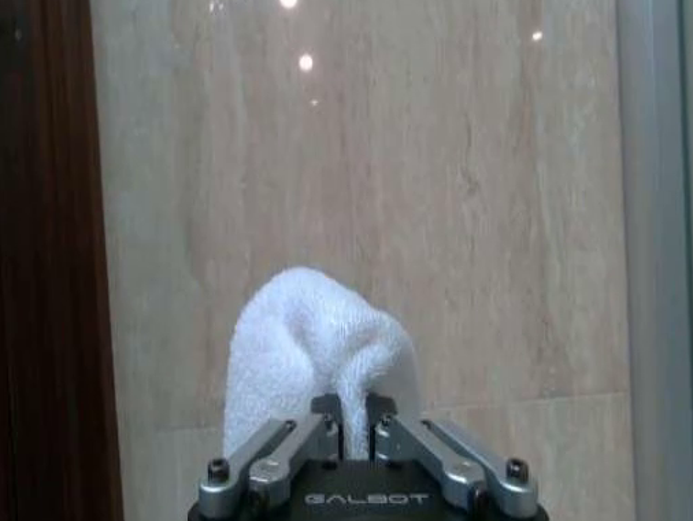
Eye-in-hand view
The towel at pixel 314,358 sits 21.0 centimeters from the camera.
As for pixel 354,505 and pixel 443,394, the farther away is pixel 443,394.
The straight-line distance between the towel at pixel 314,358 and pixel 443,394 is 25.5 centimeters.
In this image, the depth of pixel 206,296 is roughly 42.9 centimeters.
Pixel 393,98 has a depth from the camera of 43.0 centimeters.
The 3D distance between pixel 354,505 and pixel 618,432 comes to 40.1 centimeters.
